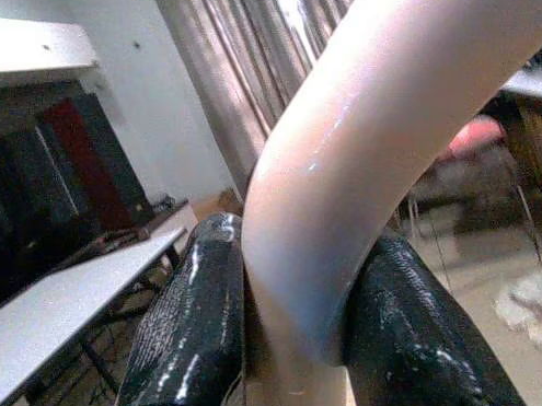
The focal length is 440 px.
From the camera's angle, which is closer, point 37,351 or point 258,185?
point 258,185

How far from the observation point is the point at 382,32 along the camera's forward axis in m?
0.062

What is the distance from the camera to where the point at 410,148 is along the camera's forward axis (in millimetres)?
65

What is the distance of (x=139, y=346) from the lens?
0.198 feet

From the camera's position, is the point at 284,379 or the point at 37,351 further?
the point at 37,351

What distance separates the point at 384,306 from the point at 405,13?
42 mm

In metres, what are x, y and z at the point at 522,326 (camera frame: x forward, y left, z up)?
(1.166, -0.649, -0.319)

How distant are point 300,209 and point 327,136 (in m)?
0.012

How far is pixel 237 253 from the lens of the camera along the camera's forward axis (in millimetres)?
73

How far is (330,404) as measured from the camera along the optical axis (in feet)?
0.275

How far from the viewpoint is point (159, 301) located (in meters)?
0.066

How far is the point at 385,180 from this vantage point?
0.066 m

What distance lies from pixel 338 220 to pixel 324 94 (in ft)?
0.061

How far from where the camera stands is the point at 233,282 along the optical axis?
0.067m

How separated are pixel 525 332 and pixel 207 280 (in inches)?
51.74

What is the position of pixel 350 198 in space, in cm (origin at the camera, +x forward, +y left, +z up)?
(6.6, -1.2, 0.1)

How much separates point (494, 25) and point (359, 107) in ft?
0.068

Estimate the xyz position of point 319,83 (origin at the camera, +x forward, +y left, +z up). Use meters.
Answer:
(0.066, -0.007, 0.018)

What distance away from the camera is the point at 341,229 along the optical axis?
67mm

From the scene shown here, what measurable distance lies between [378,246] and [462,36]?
3.4 centimetres

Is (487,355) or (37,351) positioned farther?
(37,351)
